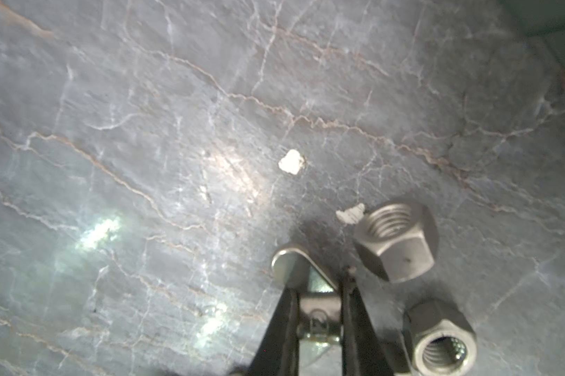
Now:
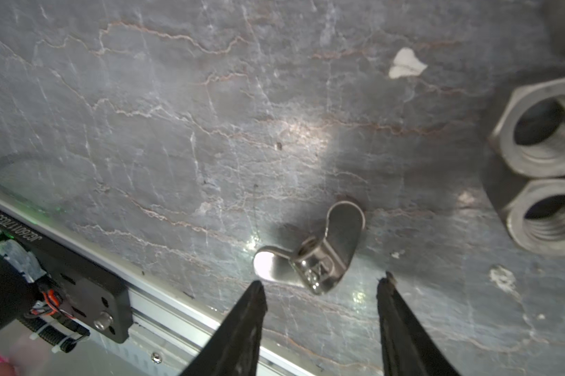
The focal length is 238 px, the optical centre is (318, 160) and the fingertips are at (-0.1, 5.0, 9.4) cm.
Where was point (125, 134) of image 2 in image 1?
[2, 227]
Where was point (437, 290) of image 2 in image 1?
out of view
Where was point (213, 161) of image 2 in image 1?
[117, 298]
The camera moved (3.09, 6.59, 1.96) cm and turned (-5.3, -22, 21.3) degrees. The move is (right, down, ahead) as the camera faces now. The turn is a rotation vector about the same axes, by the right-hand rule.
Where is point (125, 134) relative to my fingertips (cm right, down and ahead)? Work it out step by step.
In image 1: (2, 227)
Lens distortion: small
With the camera's turn undone = (2, 227) rotated by (5.3, 22, -21.3) degrees = (204, 251)
Shift in y = 251 − 134 = 117 px
Pixels from centre = 251 − 160 = 91 px
Depth = (focal length × move down − pixels from centre × move ahead) ÷ shift = (238 × 6.59 − 91 × 1.96) ÷ 117 = (1568.42 − 178.36) ÷ 117 = 1390.06 ÷ 117 = 11.9 cm
Right of the camera = (x − centre x) × depth ÷ focal length = (125 − 318) × 11.9 ÷ 238 = -9.7 cm
Down from the camera = (y − centre y) × depth ÷ focal length = (134 − 160) × 11.9 ÷ 238 = -1.3 cm
From the fingertips = (right, down, depth) − fingertips = (-9.7, -1.3, 11.9) − (-0.1, 5.0, 9.4) = (-9.6, -6.3, 2.5) cm
Between the fingers? no
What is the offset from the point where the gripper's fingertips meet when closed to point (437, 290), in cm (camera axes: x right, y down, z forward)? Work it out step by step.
In image 1: out of view, so can't triangulate
Depth ≈ 10.2 cm
Right of the camera ≈ 5.1 cm
Down from the camera ≈ 5.3 cm
From the fingertips = (right, down, depth) − fingertips = (5.1, 5.3, 10.2) − (-0.1, 5.0, 9.4) = (5.2, 0.3, 0.8) cm
Between the fingers? no
